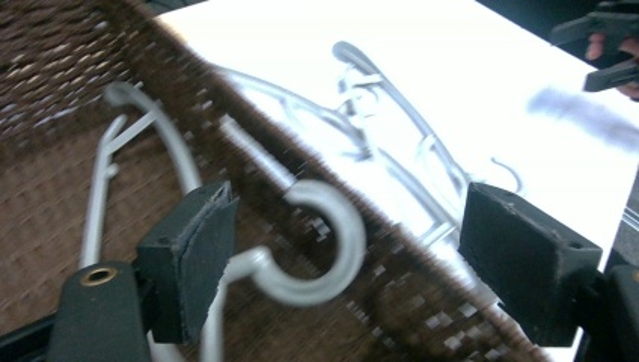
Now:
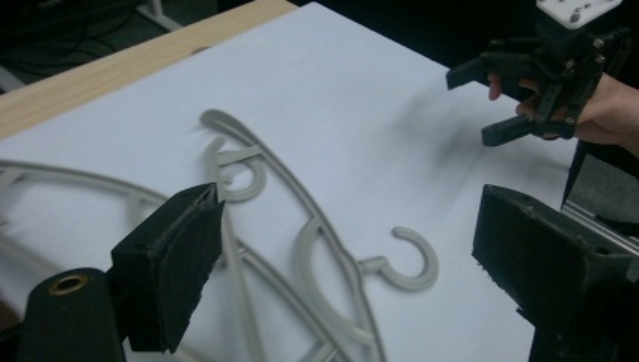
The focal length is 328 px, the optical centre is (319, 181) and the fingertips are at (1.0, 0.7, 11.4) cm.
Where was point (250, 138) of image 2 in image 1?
[373, 67]
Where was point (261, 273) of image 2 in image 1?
[392, 169]
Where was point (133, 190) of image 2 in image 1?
[288, 96]
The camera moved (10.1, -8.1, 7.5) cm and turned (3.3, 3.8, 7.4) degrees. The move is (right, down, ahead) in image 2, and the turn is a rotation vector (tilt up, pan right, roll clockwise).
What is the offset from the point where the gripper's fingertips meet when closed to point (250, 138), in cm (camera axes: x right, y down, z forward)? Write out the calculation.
Same point in image 1: (373, 67)
Lens distortion: small
With the camera's turn undone = (373, 67) rotated by (-3.3, -3.8, -7.4) degrees = (337, 84)
Disparity in x = 337 − 250 = 87 px
Pixels from centre = 337 − 319 = 18 px
Depth = (focal length × move right − pixels from centre × move ahead) ÷ disparity = (328 × 10.1 − 18 × 7.5) ÷ 87 = (3312.8 − 135) ÷ 87 = 3177.8 ÷ 87 = 36.5 cm
Right of the camera = (x − centre x) × depth ÷ focal length = (250 − 319) × 36.5 ÷ 328 = -7.7 cm
Down from the camera = (y − centre y) × depth ÷ focal length = (138 − 181) × 36.5 ÷ 328 = -4.8 cm
Offset = (right, down, depth) − fingertips = (-7.7, -4.8, 36.5) − (1.0, 0.7, 11.4) = (-8.7, -5.5, 25.1) cm
Between the fingers? no
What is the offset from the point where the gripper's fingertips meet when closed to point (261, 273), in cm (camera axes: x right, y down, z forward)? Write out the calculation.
Same point in image 1: (392, 169)
Lens distortion: small
With the camera's turn undone = (392, 169) rotated by (-3.3, -3.8, -7.4) degrees = (369, 180)
Disparity in x = 369 − 261 = 108 px
Pixels from centre = 369 − 319 = 50 px
Depth = (focal length × move right − pixels from centre × move ahead) ÷ disparity = (328 × 10.1 − 50 × 7.5) ÷ 108 = (3312.8 − 375) ÷ 108 = 2937.8 ÷ 108 = 27.2 cm
Right of the camera = (x − centre x) × depth ÷ focal length = (261 − 319) × 27.2 ÷ 328 = -4.8 cm
Down from the camera = (y − centre y) × depth ÷ focal length = (273 − 181) × 27.2 ÷ 328 = 7.6 cm
Offset = (right, down, depth) − fingertips = (-4.8, 7.6, 27.2) − (1.0, 0.7, 11.4) = (-5.8, 6.9, 15.8) cm
Between the fingers? no
